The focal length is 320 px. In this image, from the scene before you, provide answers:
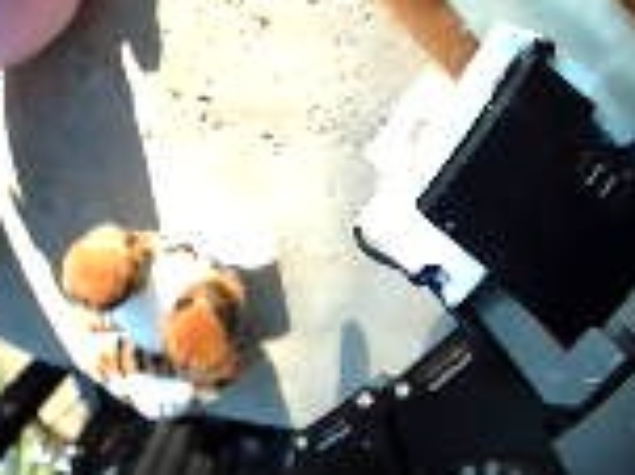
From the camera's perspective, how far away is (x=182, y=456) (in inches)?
13.07

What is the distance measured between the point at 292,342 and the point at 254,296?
0.160 ft

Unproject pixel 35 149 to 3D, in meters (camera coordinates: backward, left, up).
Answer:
(-0.169, 0.201, 0.058)

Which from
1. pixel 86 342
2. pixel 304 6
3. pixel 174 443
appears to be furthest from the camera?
pixel 174 443

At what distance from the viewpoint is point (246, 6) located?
13.6 centimetres

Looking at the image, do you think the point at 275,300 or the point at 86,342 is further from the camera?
the point at 86,342

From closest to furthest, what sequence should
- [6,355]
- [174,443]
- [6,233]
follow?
[6,233], [174,443], [6,355]

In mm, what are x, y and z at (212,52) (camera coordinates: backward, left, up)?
(-147, 55, 99)

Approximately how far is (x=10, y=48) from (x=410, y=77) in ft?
0.705

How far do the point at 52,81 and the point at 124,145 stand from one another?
72mm

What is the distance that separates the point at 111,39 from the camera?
0.459 ft

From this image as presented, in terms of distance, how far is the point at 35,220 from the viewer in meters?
0.196

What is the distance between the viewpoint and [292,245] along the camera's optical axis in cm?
19.7

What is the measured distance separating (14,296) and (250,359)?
257 mm

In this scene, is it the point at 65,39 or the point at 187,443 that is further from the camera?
the point at 187,443

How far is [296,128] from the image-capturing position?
16.5cm

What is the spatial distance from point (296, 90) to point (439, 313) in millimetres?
173

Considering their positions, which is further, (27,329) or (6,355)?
(6,355)

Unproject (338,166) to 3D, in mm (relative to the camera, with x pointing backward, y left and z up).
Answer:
(-174, -12, 39)

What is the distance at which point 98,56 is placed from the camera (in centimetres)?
14.4

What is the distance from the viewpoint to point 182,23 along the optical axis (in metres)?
0.139

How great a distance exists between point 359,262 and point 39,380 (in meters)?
0.493

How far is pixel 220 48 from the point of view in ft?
0.478
